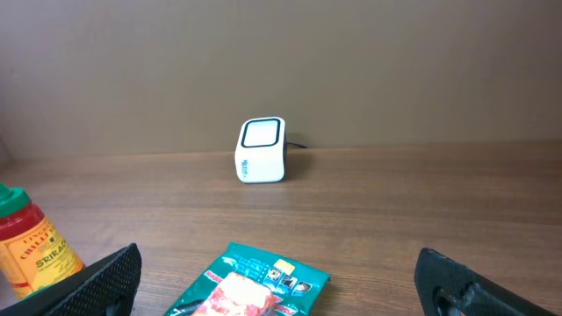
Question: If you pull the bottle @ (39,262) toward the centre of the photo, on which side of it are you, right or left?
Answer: Right.

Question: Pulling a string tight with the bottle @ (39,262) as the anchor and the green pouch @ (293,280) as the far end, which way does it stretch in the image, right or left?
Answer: Right.

